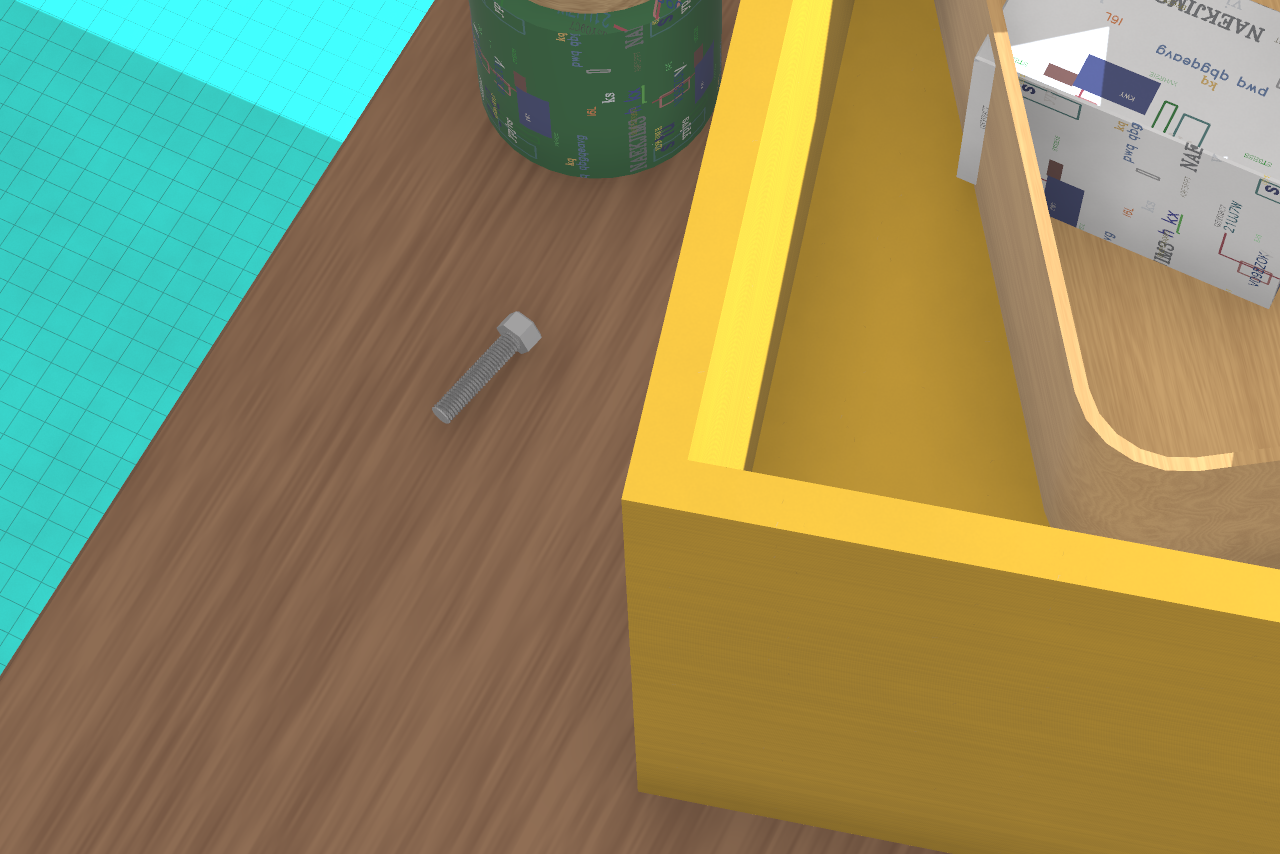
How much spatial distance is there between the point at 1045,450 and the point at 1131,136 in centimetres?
10.5

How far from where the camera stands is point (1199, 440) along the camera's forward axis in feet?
3.195

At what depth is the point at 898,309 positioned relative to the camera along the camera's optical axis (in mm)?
1001

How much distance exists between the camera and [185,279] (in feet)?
5.855

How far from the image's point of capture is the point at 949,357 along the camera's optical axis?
99.3 centimetres

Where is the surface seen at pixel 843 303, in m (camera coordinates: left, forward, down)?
(-0.069, 1.002, -0.042)

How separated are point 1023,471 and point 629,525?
0.262 m

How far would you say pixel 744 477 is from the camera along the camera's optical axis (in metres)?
0.734

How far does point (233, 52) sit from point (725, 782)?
1.053m

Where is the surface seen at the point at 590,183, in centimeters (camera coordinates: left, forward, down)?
(1.7, 102.9, -8.5)

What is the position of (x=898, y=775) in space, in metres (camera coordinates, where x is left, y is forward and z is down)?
(-0.076, 0.866, 0.103)

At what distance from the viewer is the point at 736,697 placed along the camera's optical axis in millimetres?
837

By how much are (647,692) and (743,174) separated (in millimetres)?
164

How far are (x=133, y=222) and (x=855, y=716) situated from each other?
106.1 centimetres

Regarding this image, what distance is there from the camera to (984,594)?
73.7cm

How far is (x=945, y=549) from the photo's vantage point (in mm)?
725

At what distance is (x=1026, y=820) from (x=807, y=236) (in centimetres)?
23.6

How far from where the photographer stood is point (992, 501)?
969 millimetres

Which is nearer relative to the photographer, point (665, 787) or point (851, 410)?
point (665, 787)
